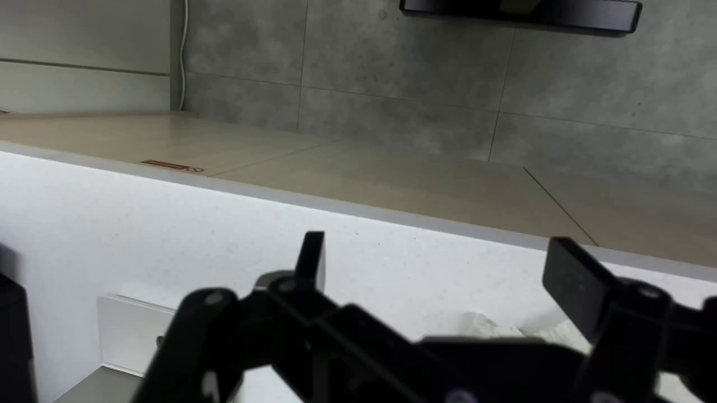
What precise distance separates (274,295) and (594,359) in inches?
2.97

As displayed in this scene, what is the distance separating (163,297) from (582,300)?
0.46 metres

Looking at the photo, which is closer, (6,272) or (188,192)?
(188,192)

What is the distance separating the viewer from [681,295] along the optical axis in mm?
353

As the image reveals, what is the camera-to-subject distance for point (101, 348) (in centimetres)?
51.4

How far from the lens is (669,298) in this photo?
4.50 inches

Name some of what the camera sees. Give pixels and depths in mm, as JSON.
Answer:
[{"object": "cloth", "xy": [562, 332], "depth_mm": 358}]

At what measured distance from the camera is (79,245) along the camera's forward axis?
0.49 m

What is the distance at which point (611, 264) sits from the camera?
1.177 feet

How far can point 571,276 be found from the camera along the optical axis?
14.1 cm

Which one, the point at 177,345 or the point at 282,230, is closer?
the point at 177,345

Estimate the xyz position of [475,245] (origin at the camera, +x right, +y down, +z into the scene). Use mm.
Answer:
(108, 40, 388)

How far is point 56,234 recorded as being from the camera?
492 mm

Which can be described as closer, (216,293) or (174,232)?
(216,293)

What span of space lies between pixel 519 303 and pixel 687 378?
284 millimetres

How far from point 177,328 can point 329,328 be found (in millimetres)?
36

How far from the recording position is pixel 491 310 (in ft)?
1.31

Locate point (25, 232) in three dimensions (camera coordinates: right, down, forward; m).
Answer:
(-0.410, 0.035, 0.504)
